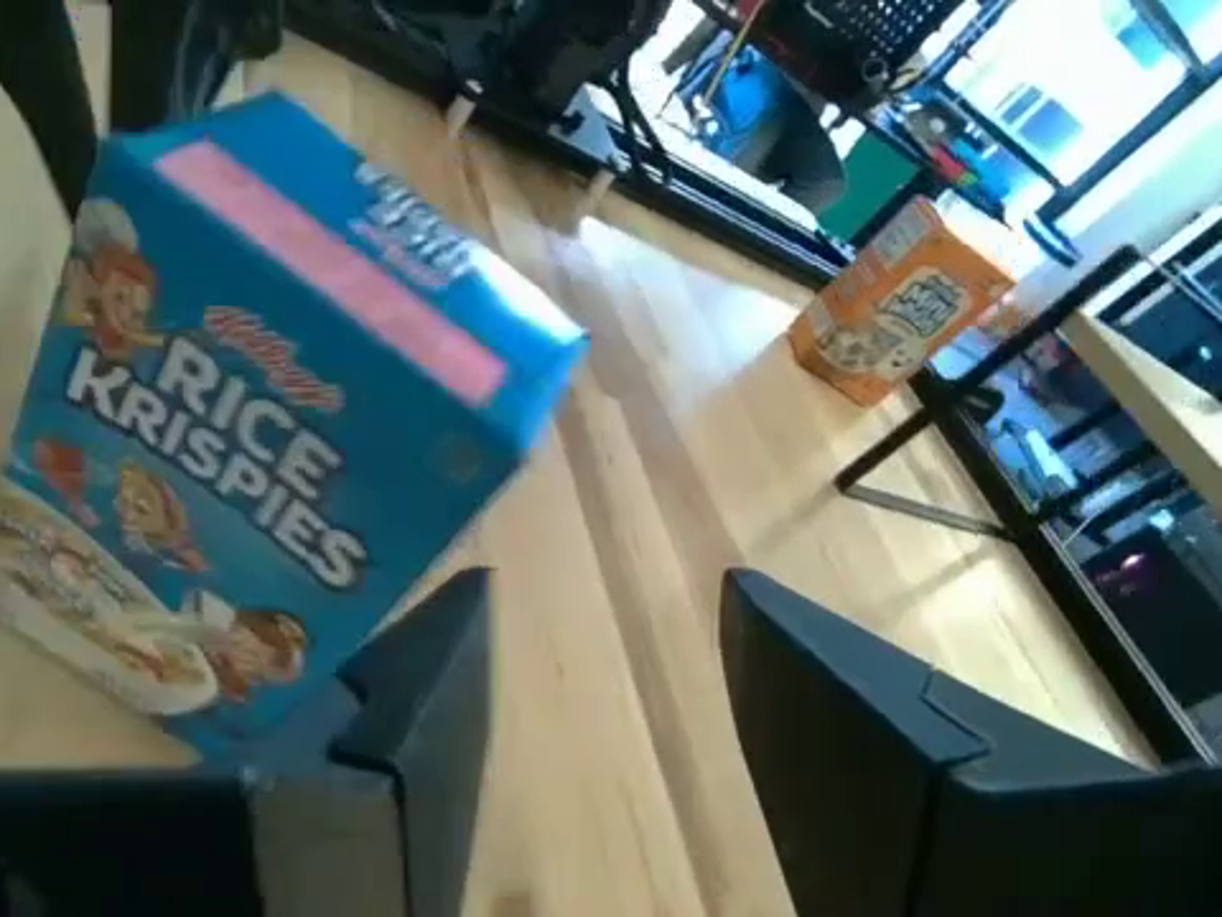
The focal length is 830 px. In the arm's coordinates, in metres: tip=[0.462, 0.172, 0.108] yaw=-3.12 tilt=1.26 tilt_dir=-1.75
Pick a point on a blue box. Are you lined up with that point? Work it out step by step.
Blue box: pixel (306, 360)
Spot straight below the gripper: (305, 896)
Error right in the image: about -0.048 m
Error up in the image: about 0.024 m
Image right, in the arm's axes = (cos(yaw), sin(yaw)) = (cos(-3.12), sin(-3.12)) = (-1.000, -0.022)
Image up, in the arm's axes = (-sin(yaw), cos(yaw)) = (0.022, -1.000)
Move = error right * image right + error up * image up = -0.048 * (-1.000, -0.022) + 0.024 * (0.022, -1.000) = (0.049, -0.023) m
Target = tip + move = (0.462, 0.172) + (0.049, -0.023) = (0.511, 0.149) m
Distance to move = sqrt(0.049^2 + (-0.023)^2) = 0.054 m
Lined up (within 0.02 m)? 0.054 >= 0.02, so no
